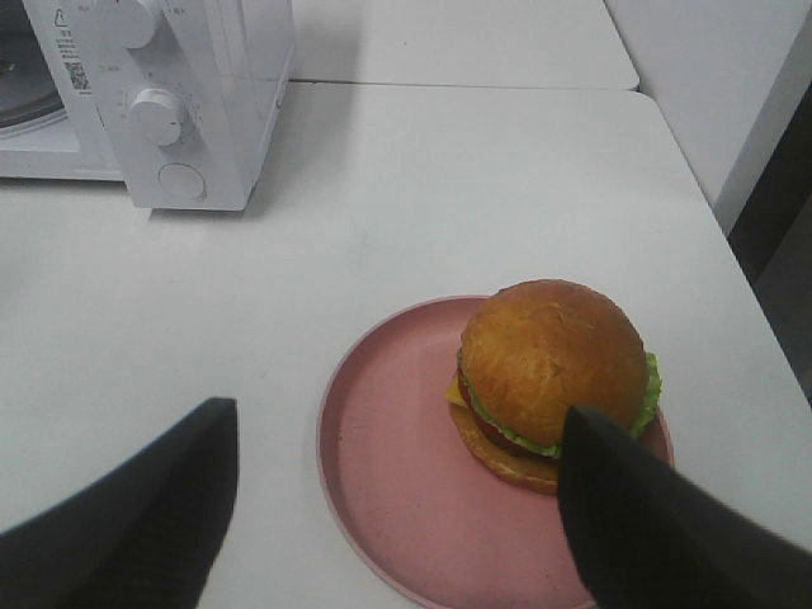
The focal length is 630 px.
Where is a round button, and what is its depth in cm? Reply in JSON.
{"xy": [182, 180], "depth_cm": 50.3}
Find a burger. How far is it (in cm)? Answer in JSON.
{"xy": [548, 348], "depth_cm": 32.3}
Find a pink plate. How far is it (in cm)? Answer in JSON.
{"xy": [458, 538], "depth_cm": 34.6}
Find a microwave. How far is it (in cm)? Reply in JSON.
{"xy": [156, 95], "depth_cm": 44.2}
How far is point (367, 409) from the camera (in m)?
0.40
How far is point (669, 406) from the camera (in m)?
0.41
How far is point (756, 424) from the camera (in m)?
0.41
